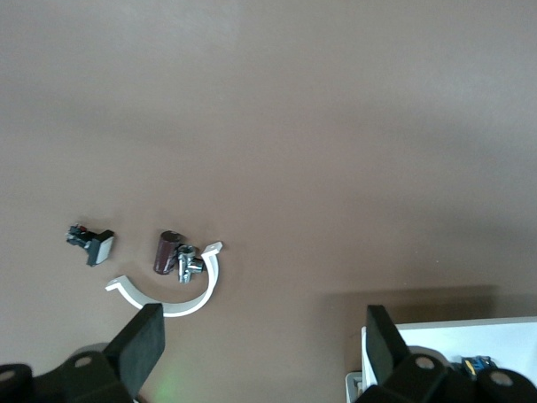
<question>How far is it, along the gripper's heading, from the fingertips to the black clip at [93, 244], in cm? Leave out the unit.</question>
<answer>32.9</answer>
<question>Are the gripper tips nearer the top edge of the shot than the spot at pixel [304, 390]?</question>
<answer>yes</answer>
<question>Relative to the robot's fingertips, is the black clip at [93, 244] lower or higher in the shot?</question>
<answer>higher</answer>
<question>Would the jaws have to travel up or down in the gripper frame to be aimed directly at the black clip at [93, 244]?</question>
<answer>down</answer>
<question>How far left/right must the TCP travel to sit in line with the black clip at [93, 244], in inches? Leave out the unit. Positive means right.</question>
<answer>-10.6</answer>
